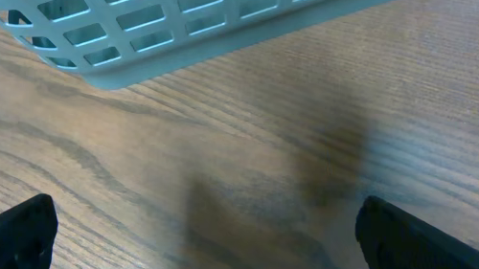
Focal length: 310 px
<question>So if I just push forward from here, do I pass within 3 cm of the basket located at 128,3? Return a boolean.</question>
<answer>False</answer>
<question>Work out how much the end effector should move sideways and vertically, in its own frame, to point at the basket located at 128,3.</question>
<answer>Left: 3.9 cm; up: 4.8 cm</answer>
